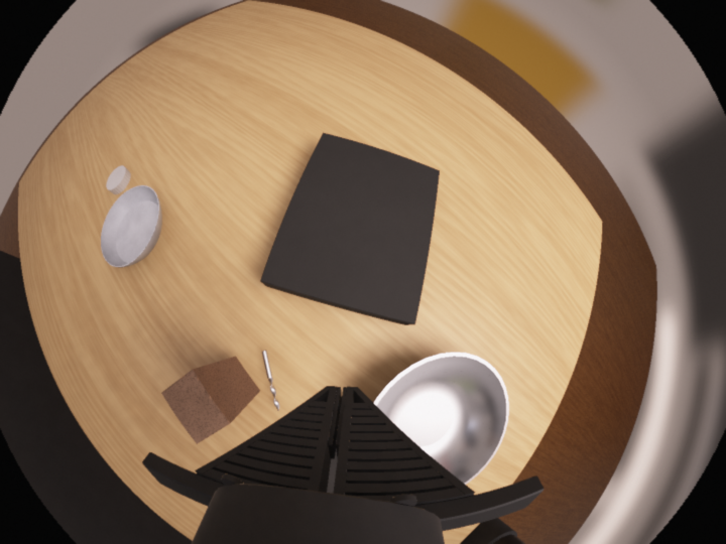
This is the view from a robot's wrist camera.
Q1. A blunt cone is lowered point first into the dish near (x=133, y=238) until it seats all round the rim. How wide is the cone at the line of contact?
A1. 0.098 m

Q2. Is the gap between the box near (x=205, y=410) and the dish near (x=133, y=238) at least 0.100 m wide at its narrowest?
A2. Yes

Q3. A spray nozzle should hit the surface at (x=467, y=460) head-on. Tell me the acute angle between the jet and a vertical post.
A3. 55°

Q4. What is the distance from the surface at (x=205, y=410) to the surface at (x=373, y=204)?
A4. 0.221 m

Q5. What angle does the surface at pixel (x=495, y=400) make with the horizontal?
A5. 62°

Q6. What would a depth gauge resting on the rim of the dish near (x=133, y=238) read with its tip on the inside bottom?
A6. 0.021 m

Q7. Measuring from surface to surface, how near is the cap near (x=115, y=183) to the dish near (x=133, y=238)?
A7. 0.039 m

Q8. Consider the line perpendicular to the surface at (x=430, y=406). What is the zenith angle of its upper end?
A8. 0°

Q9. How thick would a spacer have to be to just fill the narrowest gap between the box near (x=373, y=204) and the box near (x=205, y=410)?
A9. 0.074 m

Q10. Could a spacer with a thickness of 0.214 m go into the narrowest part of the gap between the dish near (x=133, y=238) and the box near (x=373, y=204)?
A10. No

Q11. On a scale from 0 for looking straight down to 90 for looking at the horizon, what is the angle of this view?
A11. 17°

